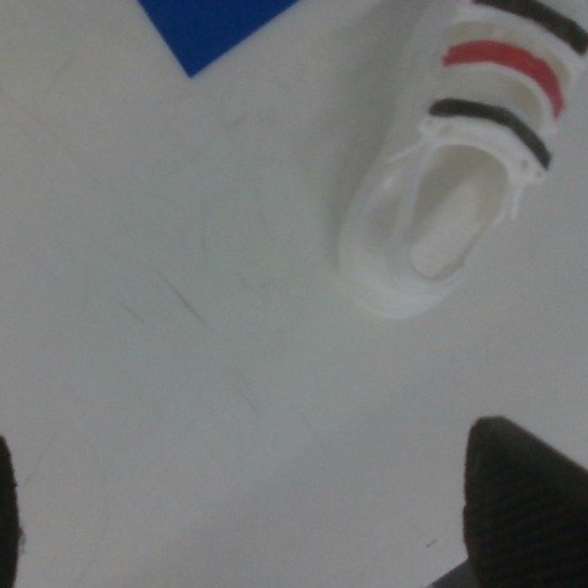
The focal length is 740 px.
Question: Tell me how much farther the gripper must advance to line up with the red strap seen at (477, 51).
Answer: The red strap seen at (477, 51): 138 millimeters.

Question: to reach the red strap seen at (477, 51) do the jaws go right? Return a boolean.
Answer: true

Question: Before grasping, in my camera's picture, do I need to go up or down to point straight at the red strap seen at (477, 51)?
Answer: Go up to aim at the red strap seen at (477, 51).

